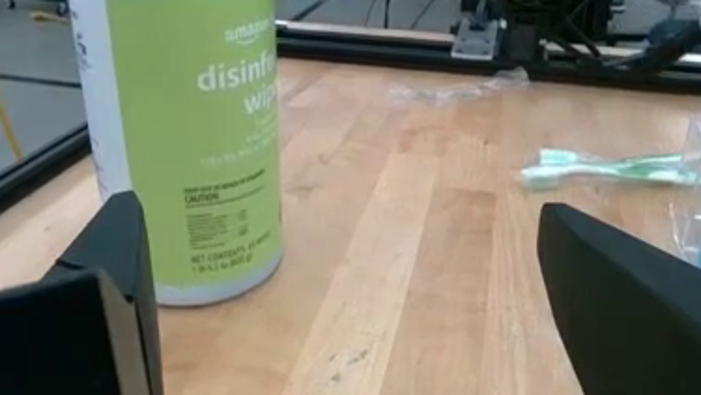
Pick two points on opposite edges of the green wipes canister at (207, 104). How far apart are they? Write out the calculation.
True span ≈ 9.7 cm
Edges: (87, 109), (276, 102)
Span in pixels = √((276 − 87)² + (109 − 102)²) = 189 px
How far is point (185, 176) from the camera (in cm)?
31.7
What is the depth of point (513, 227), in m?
0.43
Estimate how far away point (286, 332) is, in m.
0.33
